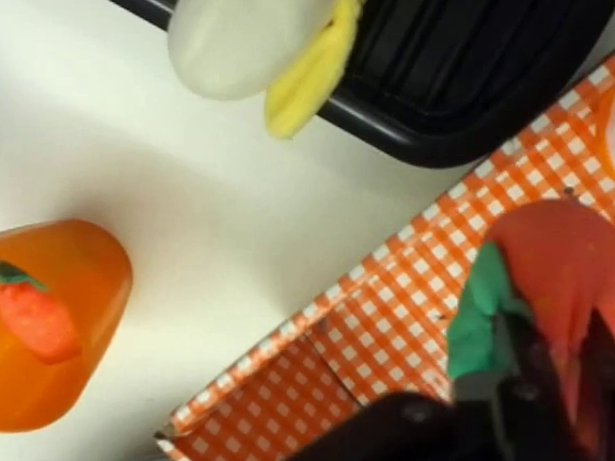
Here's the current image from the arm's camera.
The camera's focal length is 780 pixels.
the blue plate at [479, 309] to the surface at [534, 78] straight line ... Not in view.
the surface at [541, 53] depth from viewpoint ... 28.8 cm.
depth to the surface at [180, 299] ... 38.5 cm.
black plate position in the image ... [460, 53]
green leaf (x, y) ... [485, 311]
